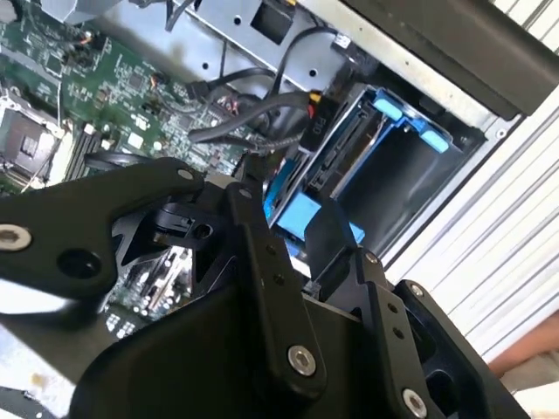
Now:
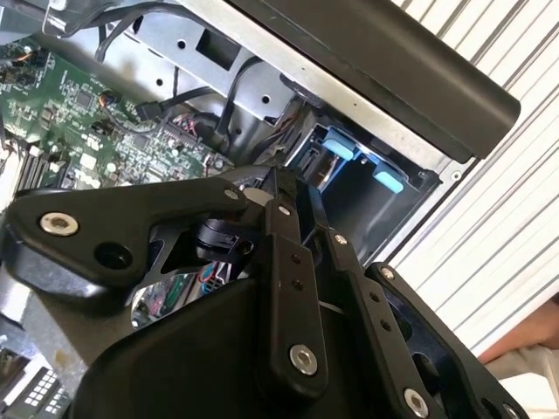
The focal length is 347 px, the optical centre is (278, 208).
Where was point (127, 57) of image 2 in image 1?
[177, 43]
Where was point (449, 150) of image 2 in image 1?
[495, 107]
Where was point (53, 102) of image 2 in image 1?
[107, 84]
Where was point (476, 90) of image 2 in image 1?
[524, 47]
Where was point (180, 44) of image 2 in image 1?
[236, 20]
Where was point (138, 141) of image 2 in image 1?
[183, 122]
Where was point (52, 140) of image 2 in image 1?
[104, 120]
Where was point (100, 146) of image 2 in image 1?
[147, 126]
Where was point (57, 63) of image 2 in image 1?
[113, 47]
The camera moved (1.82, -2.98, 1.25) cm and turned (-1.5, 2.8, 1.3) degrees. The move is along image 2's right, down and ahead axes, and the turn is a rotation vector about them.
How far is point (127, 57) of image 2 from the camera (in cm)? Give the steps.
Match in image 1: (177, 43)
Lens distortion: small
With the camera's turn undone = (177, 43) rotated by (1.5, -2.8, -1.3) degrees = (153, 32)
Parallax in x = 153 − 127 = 26 px
Pixels from centre = 153 − 278 = -125 px
Depth = (focal length × move right − pixels from centre × move ahead) ÷ parallax = (347 × 1.82 − (-125) × 1.25) ÷ 26 = (631.54 − (-156.25)) ÷ 26 = 787.79 ÷ 26 = 30.3 cm
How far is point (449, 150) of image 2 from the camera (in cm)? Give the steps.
Match in image 1: (495, 107)
Lens distortion: small
With the camera's turn undone = (495, 107) rotated by (1.5, -2.8, -1.3) degrees = (471, 95)
Parallax in y = 95 − 150 = -55 px
Pixels from centre = 95 − 208 = -113 px
Depth = (focal length × move down − pixels from centre × move ahead) ÷ parallax = (347 × (-2.98) − (-113) × 1.25) ÷ (-55) = (-1034.06 − (-141.25)) ÷ (-55) = -892.81 ÷ (-55) = 16.2 cm
